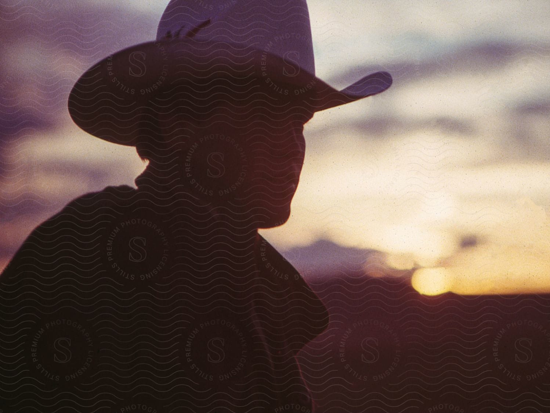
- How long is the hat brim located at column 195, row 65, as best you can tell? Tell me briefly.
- around 38.0 cm
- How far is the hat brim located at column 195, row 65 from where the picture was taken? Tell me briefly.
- Close to 69.2 cm.
